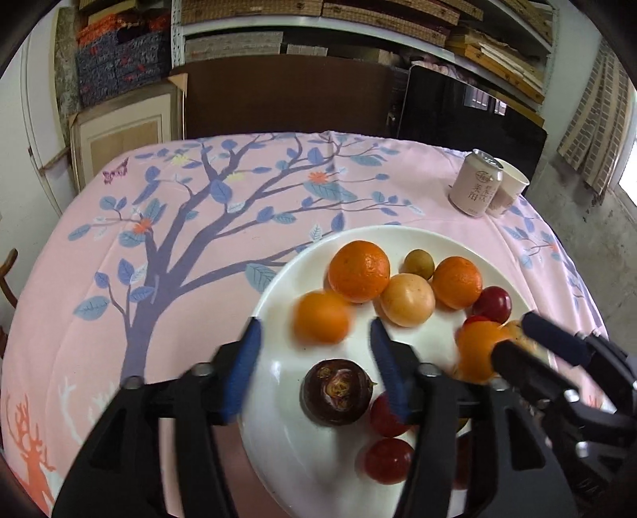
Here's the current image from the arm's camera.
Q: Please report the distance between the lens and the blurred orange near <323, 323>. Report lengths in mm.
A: It's roughly 145 mm from the lens.
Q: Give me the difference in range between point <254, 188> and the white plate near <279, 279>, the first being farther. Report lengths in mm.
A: Point <254, 188> is 124 mm farther back.
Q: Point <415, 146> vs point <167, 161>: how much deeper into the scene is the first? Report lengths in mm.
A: Approximately 126 mm.
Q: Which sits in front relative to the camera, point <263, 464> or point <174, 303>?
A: It's point <263, 464>.
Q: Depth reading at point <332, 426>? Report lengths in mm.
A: It's about 126 mm away.
